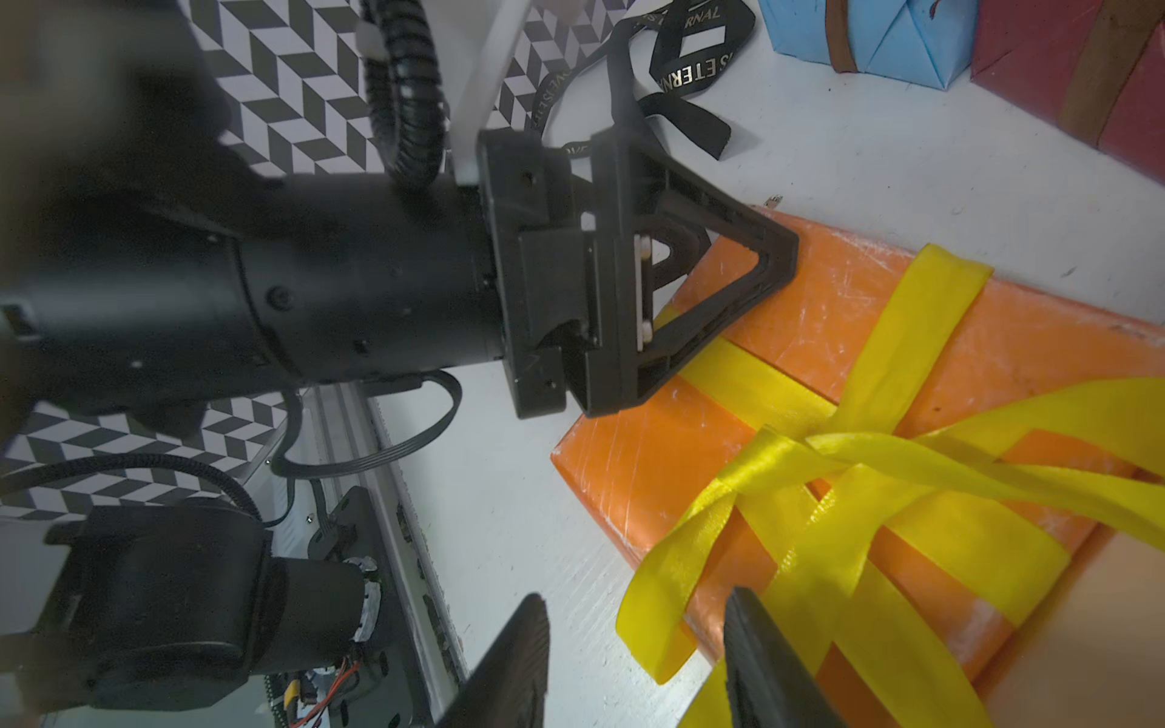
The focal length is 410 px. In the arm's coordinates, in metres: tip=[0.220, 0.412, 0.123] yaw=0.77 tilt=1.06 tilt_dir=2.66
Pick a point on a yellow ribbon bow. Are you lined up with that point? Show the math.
Yellow ribbon bow: at (813, 454)
Going straight down, the gripper lands at: (683, 615)
Gap right in the image ~ 0.045 m
Gap up in the image ~ 0.037 m
Image right, in the arm's axes = (cos(yaw), sin(yaw)) = (cos(0.77), sin(0.77)) = (0.718, 0.696)
Image up, in the arm's axes = (-sin(yaw), cos(yaw)) = (-0.696, 0.718)
Move = gap right * image right + gap up * image up = 0.045 * (0.718, 0.696) + 0.037 * (-0.696, 0.718) = (0.007, 0.058) m
New position = tip + move = (0.220, 0.412) + (0.007, 0.058) = (0.227, 0.470) m
Length of the move = sqrt(0.007**2 + 0.058**2) = 0.058 m
Lined up (within 0.02 m)? 0.058 >= 0.02, so no
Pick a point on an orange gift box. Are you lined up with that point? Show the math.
Orange gift box: at (819, 316)
Going straight down, the gripper lands at: (683, 615)
Gap right in the image ~ 0.055 m
Gap up in the image ~ 0.081 m
Image right, in the arm's axes = (cos(yaw), sin(yaw)) = (cos(0.77), sin(0.77)) = (0.718, 0.696)
Image up, in the arm's axes = (-sin(yaw), cos(yaw)) = (-0.696, 0.718)
Move = gap right * image right + gap up * image up = 0.055 * (0.718, 0.696) + 0.081 * (-0.696, 0.718) = (-0.017, 0.096) m
New position = tip + move = (0.220, 0.412) + (-0.017, 0.096) = (0.203, 0.508) m
Length of the move = sqrt((-0.017)**2 + 0.096**2) = 0.097 m
Lined up (within 0.02 m)? 0.097 >= 0.02, so no
